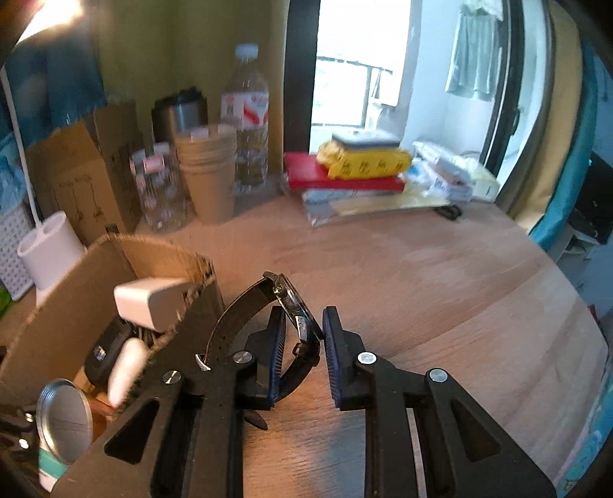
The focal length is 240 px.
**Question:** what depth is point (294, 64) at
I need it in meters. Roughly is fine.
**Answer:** Depth: 0.35 m.

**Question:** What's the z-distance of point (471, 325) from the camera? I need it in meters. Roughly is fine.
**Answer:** About 0.18 m from the camera.

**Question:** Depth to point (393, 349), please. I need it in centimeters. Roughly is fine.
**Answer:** Maybe 17 cm.

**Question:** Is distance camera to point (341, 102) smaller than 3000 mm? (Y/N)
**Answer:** Y

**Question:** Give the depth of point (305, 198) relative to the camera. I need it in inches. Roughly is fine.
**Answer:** I'd say 13 in.

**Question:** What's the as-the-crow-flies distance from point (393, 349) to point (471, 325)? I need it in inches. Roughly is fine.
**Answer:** Around 4 in, point to point.

